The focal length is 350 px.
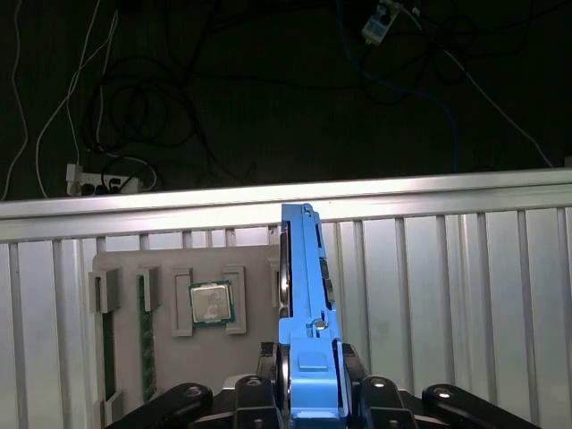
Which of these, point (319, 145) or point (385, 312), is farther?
point (319, 145)

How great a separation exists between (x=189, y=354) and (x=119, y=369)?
0.206ft

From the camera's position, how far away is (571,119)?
119.8 centimetres

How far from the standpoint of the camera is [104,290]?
0.969 feet

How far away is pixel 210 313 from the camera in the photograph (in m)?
0.309

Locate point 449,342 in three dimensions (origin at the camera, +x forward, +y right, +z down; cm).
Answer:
(33.5, 15.6, 11.8)

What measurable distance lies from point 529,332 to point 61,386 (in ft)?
1.462

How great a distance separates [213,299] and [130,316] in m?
0.078

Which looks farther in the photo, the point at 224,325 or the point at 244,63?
the point at 244,63

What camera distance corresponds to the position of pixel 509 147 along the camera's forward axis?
1.189 metres

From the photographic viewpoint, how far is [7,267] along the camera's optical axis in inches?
12.69

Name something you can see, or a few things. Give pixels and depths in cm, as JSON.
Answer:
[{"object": "slatted bench", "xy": [465, 295], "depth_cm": 33.6}, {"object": "grey tray", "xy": [171, 267], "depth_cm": 31.8}, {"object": "chip", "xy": [212, 301], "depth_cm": 30.9}]

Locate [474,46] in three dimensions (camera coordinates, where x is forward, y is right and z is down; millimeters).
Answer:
(1181, 636, -585)

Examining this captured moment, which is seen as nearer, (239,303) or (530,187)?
(239,303)

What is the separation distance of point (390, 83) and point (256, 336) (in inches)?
42.77

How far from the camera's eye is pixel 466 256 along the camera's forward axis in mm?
336

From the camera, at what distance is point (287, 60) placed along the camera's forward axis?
3.819 feet

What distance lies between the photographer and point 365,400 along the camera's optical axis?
10.1 centimetres
